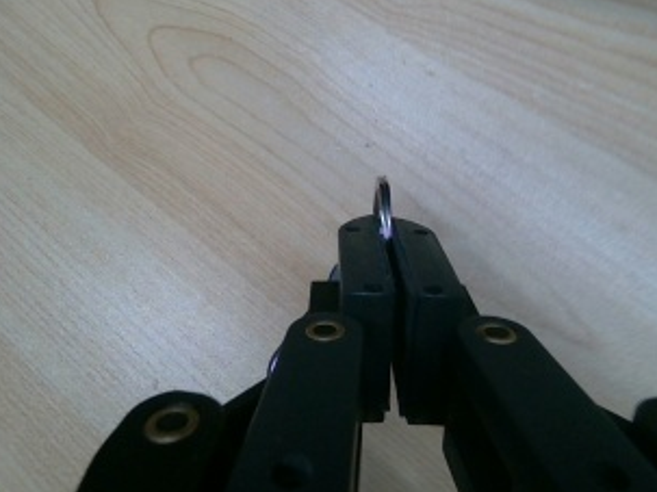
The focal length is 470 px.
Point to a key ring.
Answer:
(382, 209)

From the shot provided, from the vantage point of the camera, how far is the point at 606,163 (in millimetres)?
130

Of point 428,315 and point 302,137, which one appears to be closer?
point 428,315

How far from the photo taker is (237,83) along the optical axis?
15.6 centimetres

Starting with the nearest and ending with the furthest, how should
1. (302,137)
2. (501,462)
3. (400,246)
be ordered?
(501,462), (400,246), (302,137)

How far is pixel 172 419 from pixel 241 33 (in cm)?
13.9

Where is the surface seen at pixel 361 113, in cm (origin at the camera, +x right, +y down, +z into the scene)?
(1.0, -4.1, 14.6)

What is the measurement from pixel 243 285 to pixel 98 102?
0.09m

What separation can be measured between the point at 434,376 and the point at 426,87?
0.10 m

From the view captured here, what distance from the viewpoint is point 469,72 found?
0.14 meters

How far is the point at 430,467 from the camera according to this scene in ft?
0.39

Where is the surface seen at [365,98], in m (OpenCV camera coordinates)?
(0.012, -0.046, 0.147)

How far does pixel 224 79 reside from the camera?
0.16 metres

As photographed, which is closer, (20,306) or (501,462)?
(501,462)

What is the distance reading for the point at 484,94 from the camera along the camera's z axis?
141 millimetres

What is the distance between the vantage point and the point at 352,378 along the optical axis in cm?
6.4

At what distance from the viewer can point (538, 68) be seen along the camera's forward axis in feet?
0.46

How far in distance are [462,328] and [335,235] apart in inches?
2.65
